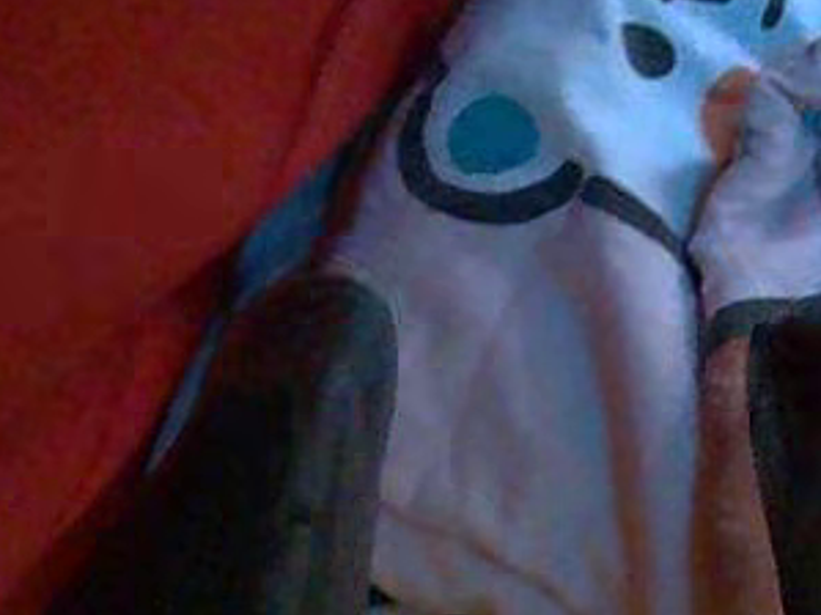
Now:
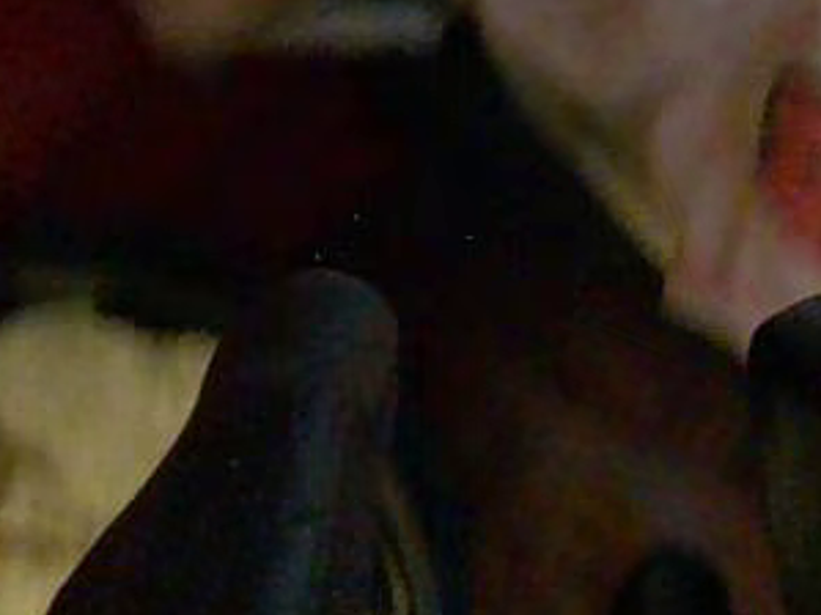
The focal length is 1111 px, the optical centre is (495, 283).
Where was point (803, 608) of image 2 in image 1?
on the gripper
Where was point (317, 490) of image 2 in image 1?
on the gripper
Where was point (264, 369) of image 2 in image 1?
on the gripper
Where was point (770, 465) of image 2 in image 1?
on the gripper
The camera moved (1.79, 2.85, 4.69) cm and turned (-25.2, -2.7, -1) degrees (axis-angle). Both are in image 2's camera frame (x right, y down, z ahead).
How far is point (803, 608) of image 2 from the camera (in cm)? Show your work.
Match in image 1: it moves with the camera, so can't triangulate
Estimated depth ≈ 9.4 cm
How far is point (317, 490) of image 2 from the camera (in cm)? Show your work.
Match in image 1: it moves with the camera, so can't triangulate
Estimated depth ≈ 6.9 cm
